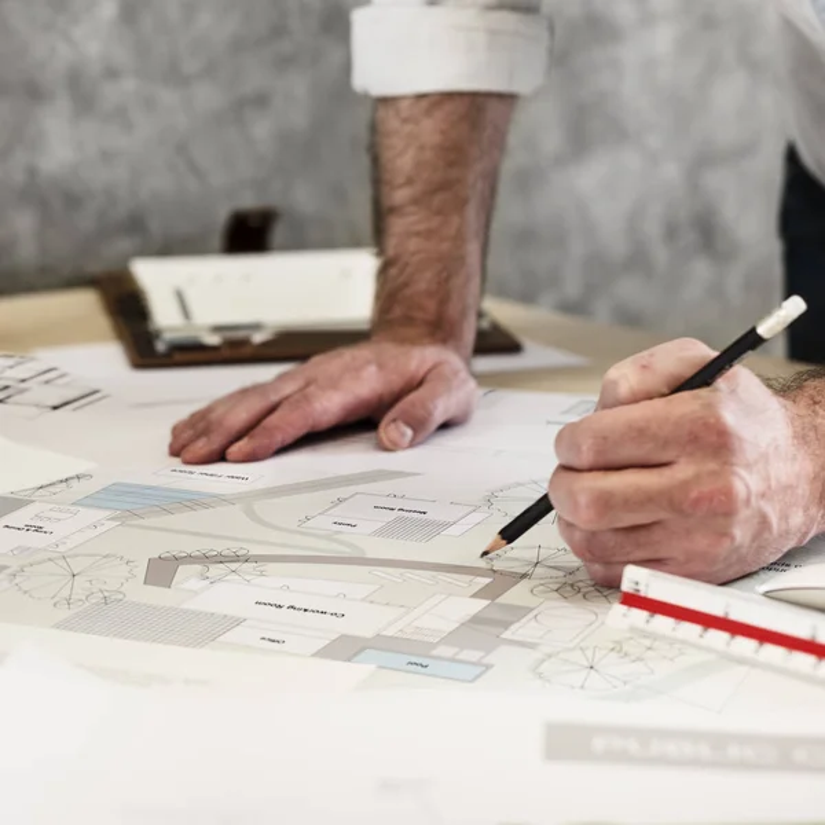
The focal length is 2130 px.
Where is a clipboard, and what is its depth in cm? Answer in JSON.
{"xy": [239, 349], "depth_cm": 137.4}
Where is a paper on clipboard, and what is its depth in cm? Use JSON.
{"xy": [259, 290], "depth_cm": 148.4}
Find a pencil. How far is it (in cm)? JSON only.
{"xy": [693, 381], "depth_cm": 100.6}
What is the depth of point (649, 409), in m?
0.991
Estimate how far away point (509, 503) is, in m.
1.100
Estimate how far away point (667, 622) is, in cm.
96.6
